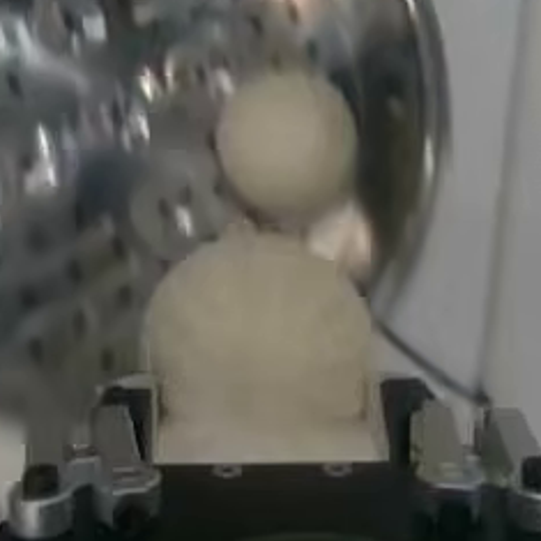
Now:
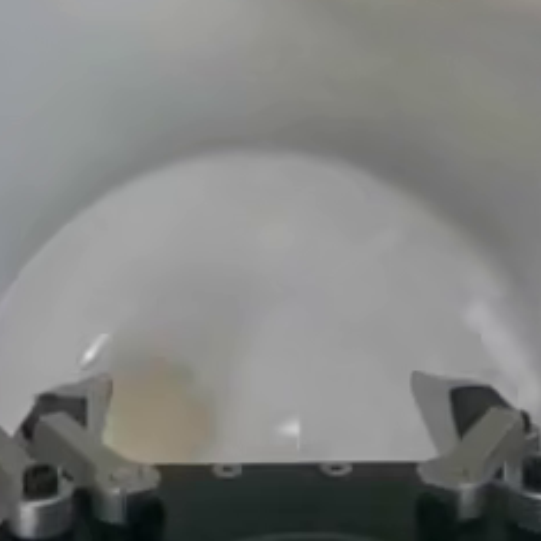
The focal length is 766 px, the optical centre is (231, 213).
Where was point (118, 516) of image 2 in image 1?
on the gripper
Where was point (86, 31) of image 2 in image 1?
out of view
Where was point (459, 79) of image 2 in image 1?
hidden
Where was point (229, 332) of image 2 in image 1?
out of view
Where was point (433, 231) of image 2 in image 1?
out of view
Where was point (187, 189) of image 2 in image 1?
out of view
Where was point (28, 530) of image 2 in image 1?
on the gripper
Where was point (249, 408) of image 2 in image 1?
out of view
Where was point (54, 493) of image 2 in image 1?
on the gripper
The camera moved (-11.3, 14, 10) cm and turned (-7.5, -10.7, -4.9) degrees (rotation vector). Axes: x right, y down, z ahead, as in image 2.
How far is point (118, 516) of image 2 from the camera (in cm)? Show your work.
In image 1: it moves with the camera, so can't triangulate
Depth: about 14.7 cm
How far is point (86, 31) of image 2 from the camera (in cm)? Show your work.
In image 1: out of view, so can't triangulate
Depth: about 39.5 cm
